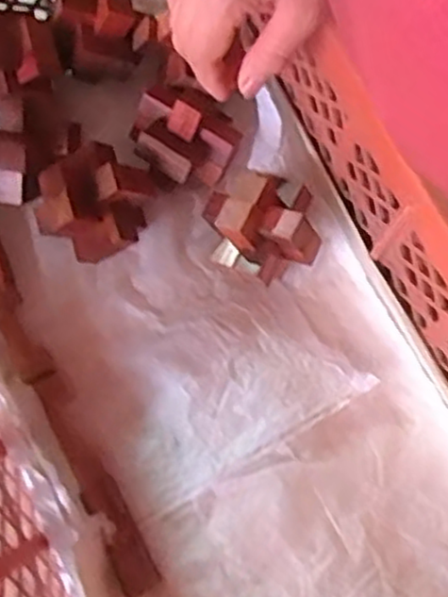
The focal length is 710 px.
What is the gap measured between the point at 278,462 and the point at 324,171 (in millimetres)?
217

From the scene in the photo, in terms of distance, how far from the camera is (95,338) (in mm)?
548

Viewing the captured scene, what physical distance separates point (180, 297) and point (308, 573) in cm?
21.5

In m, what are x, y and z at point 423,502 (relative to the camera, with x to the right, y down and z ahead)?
(0.143, 0.144, 0.521)

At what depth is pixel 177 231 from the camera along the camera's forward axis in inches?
22.13

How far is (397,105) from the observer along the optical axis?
281 mm

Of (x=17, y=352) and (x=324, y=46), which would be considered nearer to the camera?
(x=324, y=46)

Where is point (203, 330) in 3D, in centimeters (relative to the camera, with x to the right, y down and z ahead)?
(-1.5, 2.2, 54.1)

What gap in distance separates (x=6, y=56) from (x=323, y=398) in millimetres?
357

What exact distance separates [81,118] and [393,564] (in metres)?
0.41

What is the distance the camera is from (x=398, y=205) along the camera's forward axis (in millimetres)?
437

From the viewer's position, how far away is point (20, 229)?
56.0 centimetres

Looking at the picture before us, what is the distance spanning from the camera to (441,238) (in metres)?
0.41

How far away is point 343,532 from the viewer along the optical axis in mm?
514

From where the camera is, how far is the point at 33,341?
0.55 m

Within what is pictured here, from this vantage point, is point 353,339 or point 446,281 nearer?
point 446,281

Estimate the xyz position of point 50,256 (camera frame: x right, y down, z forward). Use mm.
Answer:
(-134, -35, 562)

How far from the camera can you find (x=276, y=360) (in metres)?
0.54

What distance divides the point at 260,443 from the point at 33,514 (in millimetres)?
160

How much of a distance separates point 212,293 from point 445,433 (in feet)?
0.66

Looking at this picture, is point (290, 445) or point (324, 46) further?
point (290, 445)
